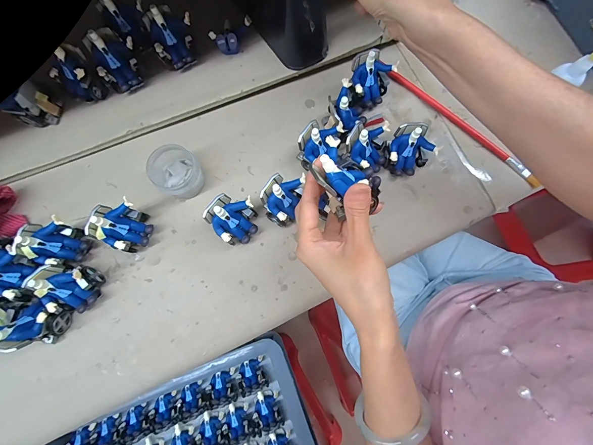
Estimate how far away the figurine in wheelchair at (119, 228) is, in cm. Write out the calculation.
Edge pixels: (91, 212), (149, 240)
Physical size ≈ 7.1 cm
Apparent size = √((149 − 91)² + (240 − 212)²) = 64 px
Focal length ≈ 300 px
Depth = focal length × physical size ÷ apparent size = 300 × 7.1 ÷ 64 = 33.3 cm
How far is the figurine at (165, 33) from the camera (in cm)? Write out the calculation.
Edge pixels: (167, 6), (167, 67)
Physical size ≈ 7.2 cm
Apparent size = 67 − 6 = 61 px
Depth = focal length × physical size ÷ apparent size = 300 × 7.2 ÷ 61 = 35.4 cm
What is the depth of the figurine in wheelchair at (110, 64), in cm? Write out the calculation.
Edge pixels: (100, 28), (128, 92)
Physical size ≈ 8.1 cm
Apparent size = √((128 − 100)² + (92 − 28)²) = 70 px
Depth = focal length × physical size ÷ apparent size = 300 × 8.1 ÷ 70 = 34.7 cm
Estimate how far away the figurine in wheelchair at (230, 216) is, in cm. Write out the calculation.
Edge pixels: (202, 214), (257, 214)
Physical size ≈ 6.1 cm
Apparent size = 257 − 202 = 55 px
Depth = focal length × physical size ÷ apparent size = 300 × 6.1 ÷ 55 = 33.3 cm
